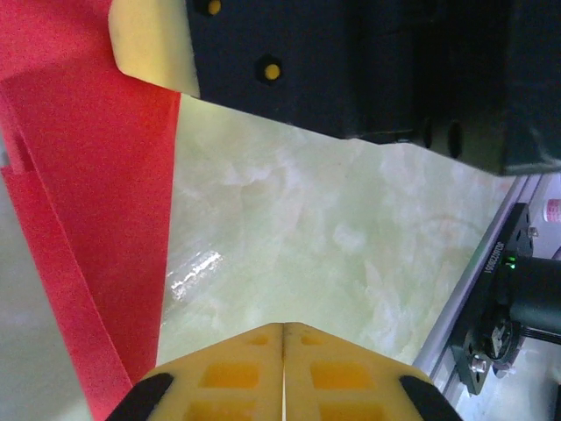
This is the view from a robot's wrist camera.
viewer distance to point x=547, y=233: 46.0 cm
viewer distance to the red paper at x=87, y=193: 9.2 cm
viewer distance to point x=210, y=219: 11.9 cm
viewer distance to point x=94, y=239: 9.4 cm
viewer distance to point x=358, y=214: 17.6 cm
